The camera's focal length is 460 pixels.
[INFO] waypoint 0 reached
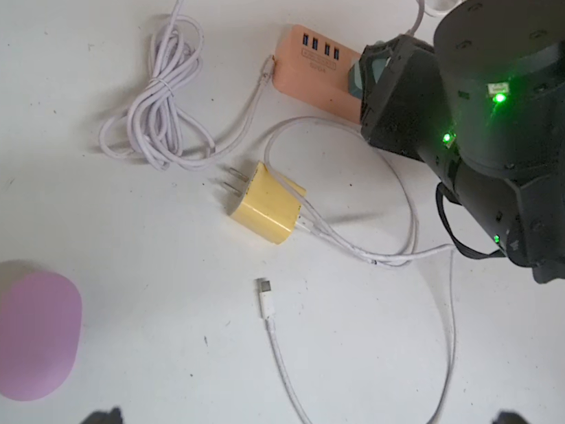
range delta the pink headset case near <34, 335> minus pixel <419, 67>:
-4.7 cm
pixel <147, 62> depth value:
34.7 cm
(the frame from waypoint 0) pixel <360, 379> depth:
34.6 cm
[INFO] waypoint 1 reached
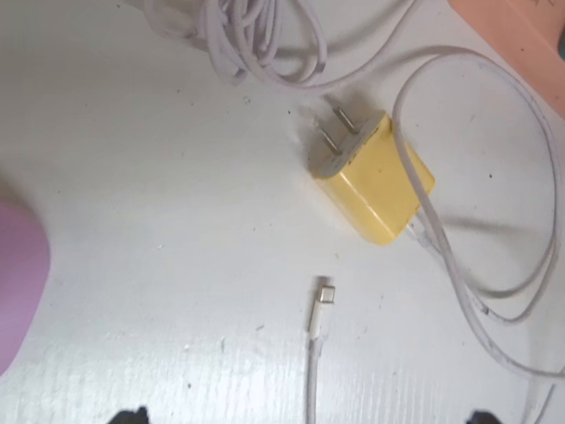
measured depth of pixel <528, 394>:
29.4 cm
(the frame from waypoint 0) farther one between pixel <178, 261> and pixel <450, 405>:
Pixel <450, 405>
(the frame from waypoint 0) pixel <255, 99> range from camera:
37.7 cm
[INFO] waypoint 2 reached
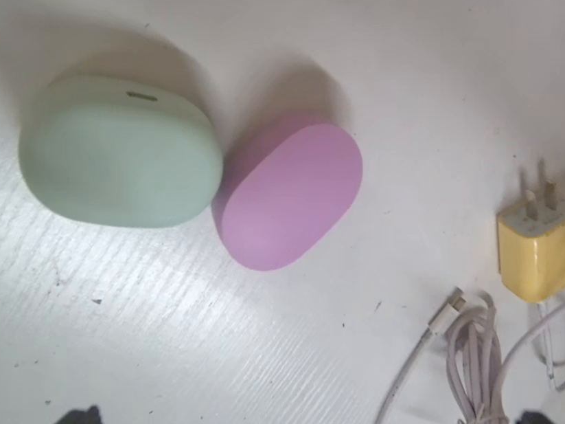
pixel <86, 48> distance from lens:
14.3 cm
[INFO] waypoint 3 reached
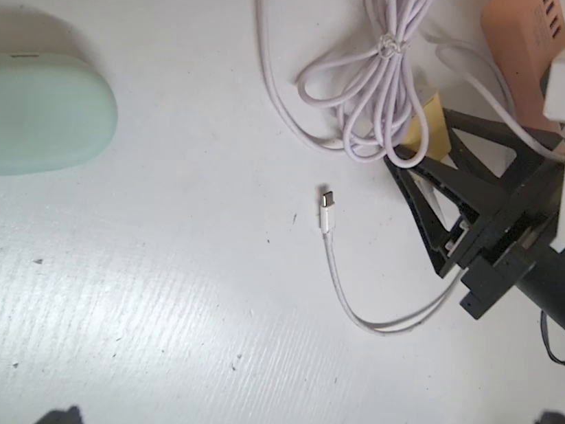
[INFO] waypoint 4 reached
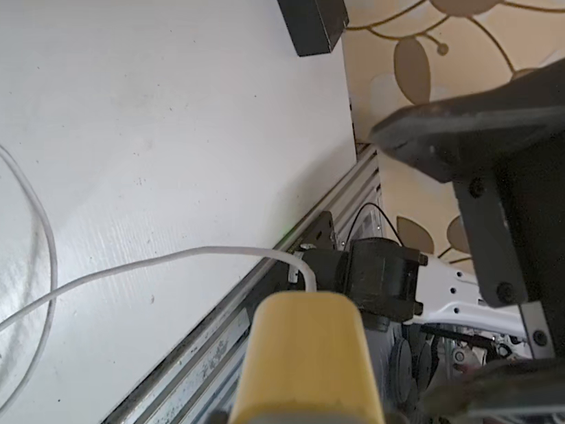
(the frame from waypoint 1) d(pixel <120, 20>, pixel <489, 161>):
20.5 cm
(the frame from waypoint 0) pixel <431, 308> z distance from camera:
39.5 cm
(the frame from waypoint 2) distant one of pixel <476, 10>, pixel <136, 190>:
Pixel <476, 10>
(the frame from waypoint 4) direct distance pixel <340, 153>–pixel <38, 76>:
44.2 cm
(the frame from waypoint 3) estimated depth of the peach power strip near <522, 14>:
29.9 cm
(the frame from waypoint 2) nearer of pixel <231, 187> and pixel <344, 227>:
Pixel <231, 187>
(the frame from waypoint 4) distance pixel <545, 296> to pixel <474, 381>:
4.7 cm
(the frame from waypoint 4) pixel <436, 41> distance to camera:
66.2 cm
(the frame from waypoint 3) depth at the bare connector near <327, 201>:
28.3 cm
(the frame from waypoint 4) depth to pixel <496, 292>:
18.6 cm
